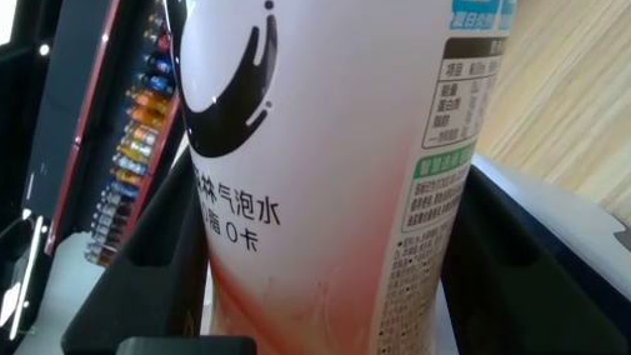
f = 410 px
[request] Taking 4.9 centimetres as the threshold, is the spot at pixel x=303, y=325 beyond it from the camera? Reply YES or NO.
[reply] YES
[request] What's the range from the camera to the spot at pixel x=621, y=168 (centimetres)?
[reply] 18.8
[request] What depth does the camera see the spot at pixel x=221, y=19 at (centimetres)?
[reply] 6.0
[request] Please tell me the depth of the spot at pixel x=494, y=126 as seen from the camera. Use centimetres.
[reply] 27.9
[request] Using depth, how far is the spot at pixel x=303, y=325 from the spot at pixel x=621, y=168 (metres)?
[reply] 0.175
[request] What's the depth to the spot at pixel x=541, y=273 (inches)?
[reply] 3.1
